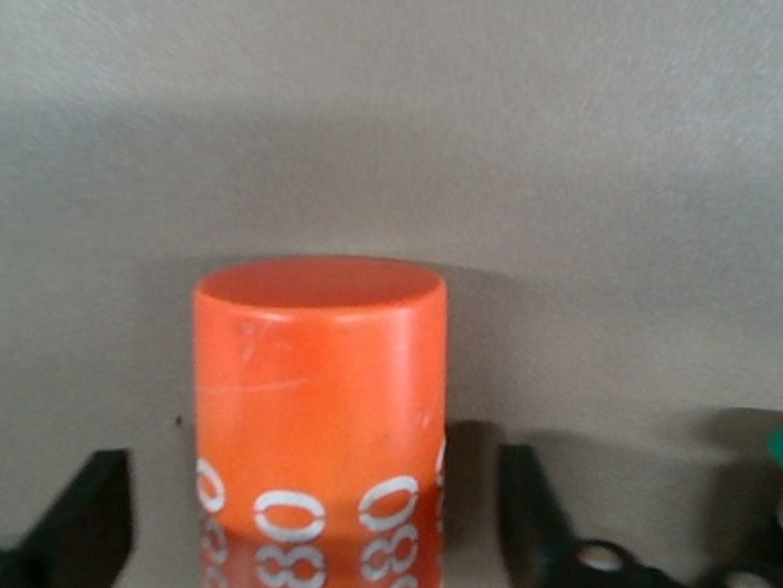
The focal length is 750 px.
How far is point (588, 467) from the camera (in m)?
0.16
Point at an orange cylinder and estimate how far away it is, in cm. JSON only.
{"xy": [319, 375], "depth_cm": 11.9}
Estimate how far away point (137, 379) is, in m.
0.17
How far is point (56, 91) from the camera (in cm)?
16.0
